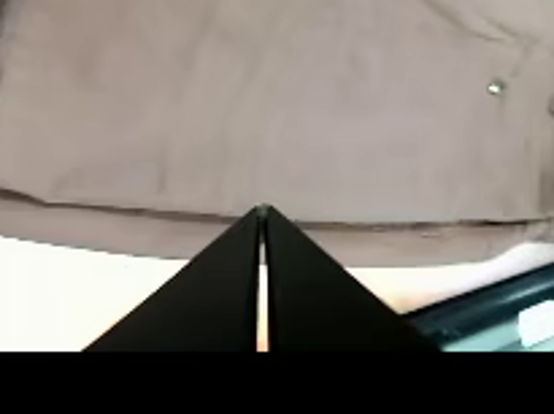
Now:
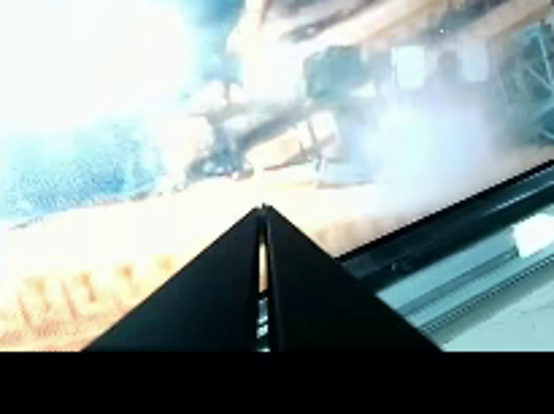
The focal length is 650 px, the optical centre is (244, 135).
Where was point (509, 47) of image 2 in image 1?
out of view
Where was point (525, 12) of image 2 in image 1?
out of view
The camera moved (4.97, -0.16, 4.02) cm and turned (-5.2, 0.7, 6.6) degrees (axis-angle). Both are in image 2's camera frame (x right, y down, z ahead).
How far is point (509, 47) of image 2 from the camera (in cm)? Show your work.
Match in image 1: out of view, so can't triangulate
Estimated depth ~ 38.7 cm
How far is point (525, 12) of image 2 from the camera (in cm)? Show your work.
Match in image 1: out of view, so can't triangulate
Estimated depth ~ 39.2 cm
